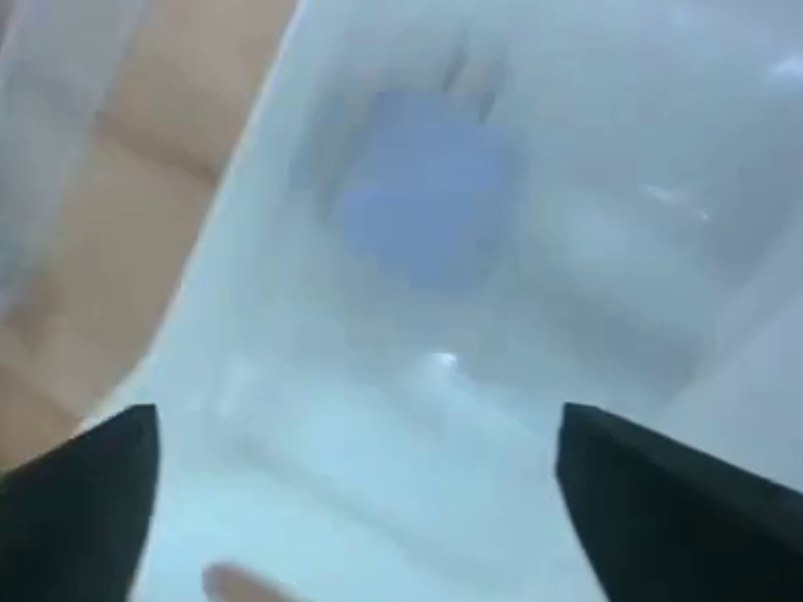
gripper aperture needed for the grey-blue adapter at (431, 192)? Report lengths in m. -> ~0.056 m
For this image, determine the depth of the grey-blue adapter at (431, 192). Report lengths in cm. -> ~20.8 cm
